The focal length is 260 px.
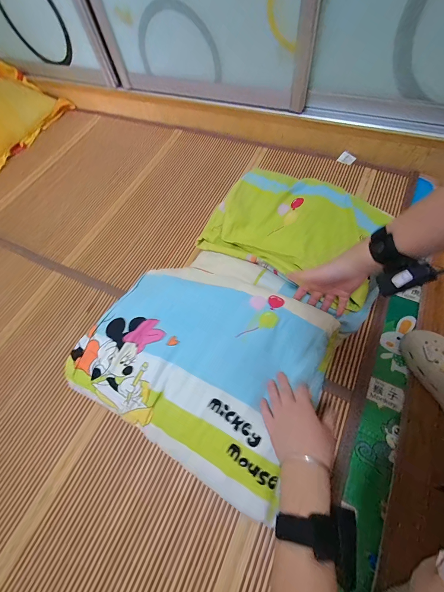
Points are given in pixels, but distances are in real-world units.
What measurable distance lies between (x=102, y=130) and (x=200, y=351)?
1.002m

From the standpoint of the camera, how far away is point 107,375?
18.62 inches

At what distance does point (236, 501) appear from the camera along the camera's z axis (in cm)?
41.1

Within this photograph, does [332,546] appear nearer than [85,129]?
Yes

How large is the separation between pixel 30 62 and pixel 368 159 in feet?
4.479

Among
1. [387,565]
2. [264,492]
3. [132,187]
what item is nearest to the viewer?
[264,492]

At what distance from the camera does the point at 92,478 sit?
27.26 inches

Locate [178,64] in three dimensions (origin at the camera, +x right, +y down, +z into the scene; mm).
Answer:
(-136, -742, 807)

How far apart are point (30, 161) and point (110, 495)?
1.168m

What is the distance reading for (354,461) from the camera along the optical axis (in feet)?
1.638

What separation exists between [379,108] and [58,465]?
123.1cm

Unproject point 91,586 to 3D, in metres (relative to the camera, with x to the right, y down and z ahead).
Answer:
(-0.275, 0.612, 0.571)

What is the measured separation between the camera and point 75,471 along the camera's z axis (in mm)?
679

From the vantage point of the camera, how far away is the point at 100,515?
0.658 meters

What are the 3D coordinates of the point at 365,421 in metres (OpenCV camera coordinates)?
(0.290, 0.249, 0.523)

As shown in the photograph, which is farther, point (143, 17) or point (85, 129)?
point (85, 129)

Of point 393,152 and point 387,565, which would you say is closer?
point 387,565

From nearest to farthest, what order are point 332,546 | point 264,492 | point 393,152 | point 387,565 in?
point 332,546 < point 264,492 < point 387,565 < point 393,152

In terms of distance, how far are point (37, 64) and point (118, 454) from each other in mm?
1485

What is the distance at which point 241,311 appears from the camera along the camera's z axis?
491 millimetres

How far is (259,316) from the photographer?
1.594 ft

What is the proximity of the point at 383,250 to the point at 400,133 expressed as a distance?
0.516 m

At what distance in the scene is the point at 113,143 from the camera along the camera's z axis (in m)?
0.971
